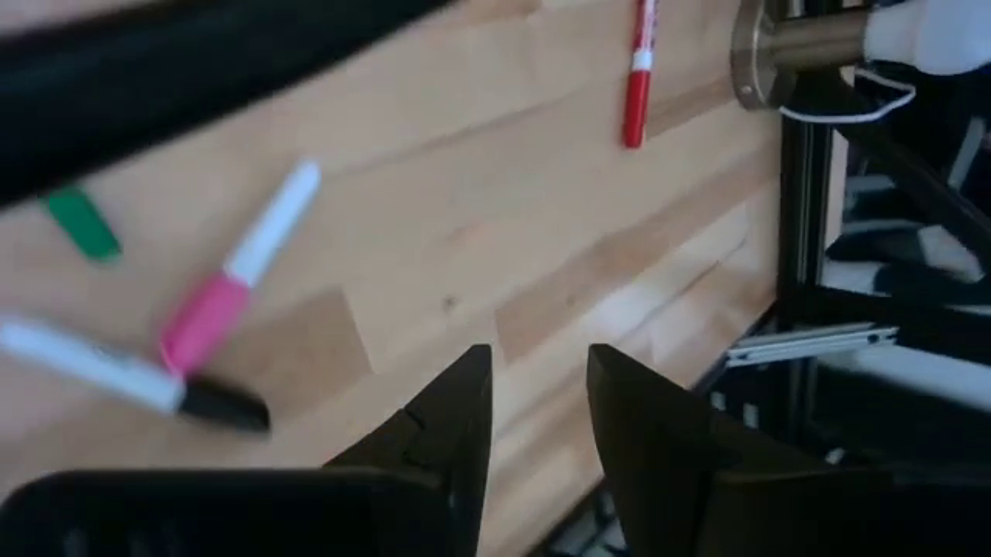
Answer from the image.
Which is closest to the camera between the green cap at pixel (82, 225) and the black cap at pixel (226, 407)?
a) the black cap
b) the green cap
b)
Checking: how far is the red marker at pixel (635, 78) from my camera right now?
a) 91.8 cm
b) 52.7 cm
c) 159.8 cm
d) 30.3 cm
d)
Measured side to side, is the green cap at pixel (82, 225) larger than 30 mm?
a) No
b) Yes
a)
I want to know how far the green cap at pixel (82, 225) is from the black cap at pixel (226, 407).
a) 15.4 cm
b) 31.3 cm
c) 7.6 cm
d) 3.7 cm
c)
